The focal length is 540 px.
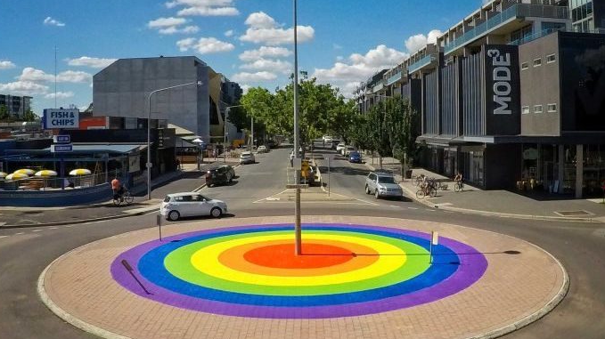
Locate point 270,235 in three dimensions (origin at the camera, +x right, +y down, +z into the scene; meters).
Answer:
(-1.48, 3.05, 24.90)

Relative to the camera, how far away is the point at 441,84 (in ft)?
188

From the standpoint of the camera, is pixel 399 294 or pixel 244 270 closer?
pixel 399 294

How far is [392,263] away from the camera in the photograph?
19.2 meters

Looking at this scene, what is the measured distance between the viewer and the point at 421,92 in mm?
67213

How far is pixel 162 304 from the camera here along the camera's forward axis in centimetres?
1452

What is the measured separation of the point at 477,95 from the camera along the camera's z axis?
4512 cm

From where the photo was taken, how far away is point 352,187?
47.7 metres

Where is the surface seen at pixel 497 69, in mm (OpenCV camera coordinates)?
(15245, -7797, 42152)

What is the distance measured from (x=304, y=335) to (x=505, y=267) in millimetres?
9286

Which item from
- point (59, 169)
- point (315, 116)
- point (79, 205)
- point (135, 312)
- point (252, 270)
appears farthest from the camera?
point (315, 116)

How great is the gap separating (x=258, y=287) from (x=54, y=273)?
7.15 m

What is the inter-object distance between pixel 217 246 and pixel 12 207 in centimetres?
2068

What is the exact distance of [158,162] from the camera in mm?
56756

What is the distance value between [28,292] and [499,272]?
14.7 meters

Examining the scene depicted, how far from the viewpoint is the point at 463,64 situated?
160ft

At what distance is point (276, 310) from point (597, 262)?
486 inches

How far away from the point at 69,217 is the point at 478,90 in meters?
32.6

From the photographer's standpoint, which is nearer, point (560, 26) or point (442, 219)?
point (442, 219)

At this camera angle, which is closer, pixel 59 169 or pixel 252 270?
pixel 252 270

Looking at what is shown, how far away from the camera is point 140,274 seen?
58.5 ft

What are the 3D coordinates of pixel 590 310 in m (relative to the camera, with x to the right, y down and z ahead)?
(7.45, 3.67, 13.99)

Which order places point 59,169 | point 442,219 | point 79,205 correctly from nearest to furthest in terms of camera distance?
point 442,219 < point 79,205 < point 59,169
